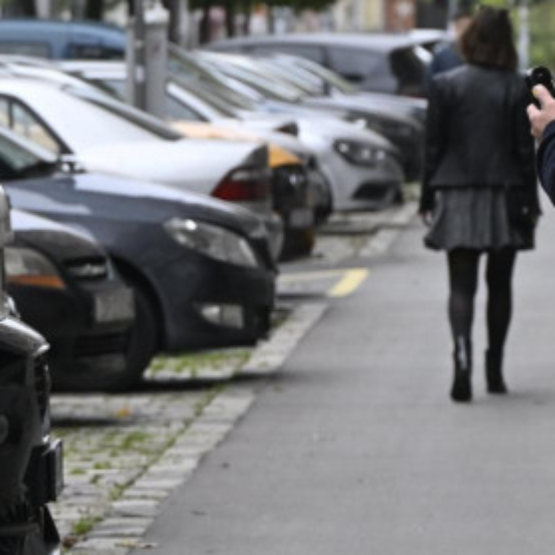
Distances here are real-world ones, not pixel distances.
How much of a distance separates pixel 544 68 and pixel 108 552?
13.7 feet

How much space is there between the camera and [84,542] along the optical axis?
10398 millimetres

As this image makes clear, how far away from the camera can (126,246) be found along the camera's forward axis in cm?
1543

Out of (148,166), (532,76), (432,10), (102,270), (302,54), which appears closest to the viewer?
(532,76)

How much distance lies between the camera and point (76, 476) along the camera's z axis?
482 inches

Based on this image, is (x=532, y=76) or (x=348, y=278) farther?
(x=348, y=278)

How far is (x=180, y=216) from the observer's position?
15.6 metres

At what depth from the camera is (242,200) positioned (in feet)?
63.1

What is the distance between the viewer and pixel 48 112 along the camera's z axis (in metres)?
18.5

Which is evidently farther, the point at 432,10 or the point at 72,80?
the point at 432,10

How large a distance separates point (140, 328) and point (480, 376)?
1.83 m

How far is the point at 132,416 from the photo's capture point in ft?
47.6

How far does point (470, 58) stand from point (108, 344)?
226 centimetres

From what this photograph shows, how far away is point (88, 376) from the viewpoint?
14.4 meters

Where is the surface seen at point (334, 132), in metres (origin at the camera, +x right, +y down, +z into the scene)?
(0.55, -1.39, 29.85)

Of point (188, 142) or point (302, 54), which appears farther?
point (302, 54)

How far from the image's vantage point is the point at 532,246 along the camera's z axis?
1497 centimetres

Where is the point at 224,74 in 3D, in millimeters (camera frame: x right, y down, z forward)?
(-534, -2046, 31373)

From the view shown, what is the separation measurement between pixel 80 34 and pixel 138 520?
84.3ft

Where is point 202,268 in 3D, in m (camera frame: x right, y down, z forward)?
(-0.38, -0.05, 15.59)

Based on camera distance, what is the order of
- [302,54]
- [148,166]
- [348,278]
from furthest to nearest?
[302,54] > [348,278] > [148,166]

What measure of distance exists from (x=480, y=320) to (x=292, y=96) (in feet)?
43.0

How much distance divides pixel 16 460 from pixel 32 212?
24.7 feet
